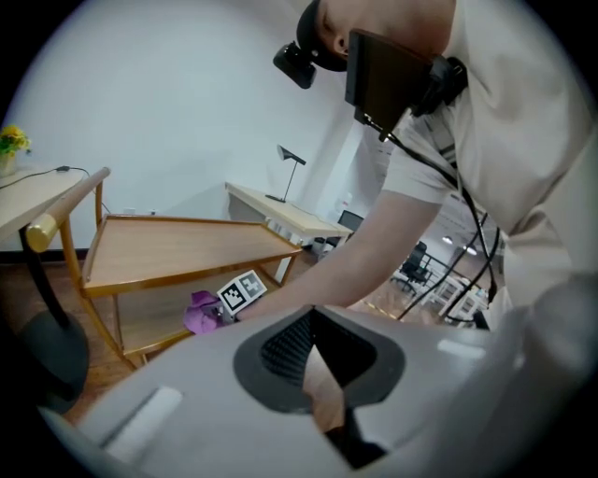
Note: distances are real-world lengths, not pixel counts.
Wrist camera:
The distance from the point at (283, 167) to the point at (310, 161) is 48 centimeters.
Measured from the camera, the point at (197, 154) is 80 centimeters away.
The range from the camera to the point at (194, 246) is 32 centimeters.
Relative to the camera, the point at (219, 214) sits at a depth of 118 centimeters.
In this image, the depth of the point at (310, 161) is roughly 175 centimeters.
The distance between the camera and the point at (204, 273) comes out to 25 centimeters.
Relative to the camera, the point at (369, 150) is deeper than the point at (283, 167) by 137 centimeters.
